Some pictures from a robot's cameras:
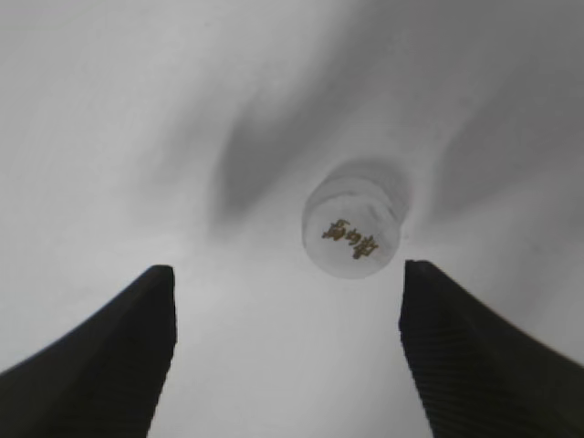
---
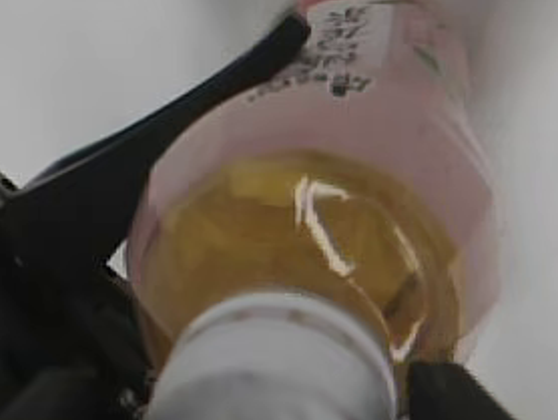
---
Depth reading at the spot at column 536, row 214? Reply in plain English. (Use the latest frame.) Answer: Somewhere near 320 millimetres.
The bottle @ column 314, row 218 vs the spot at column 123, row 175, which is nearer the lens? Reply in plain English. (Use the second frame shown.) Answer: the bottle @ column 314, row 218
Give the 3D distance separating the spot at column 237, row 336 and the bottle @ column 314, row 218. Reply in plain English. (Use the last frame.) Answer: ~32 millimetres
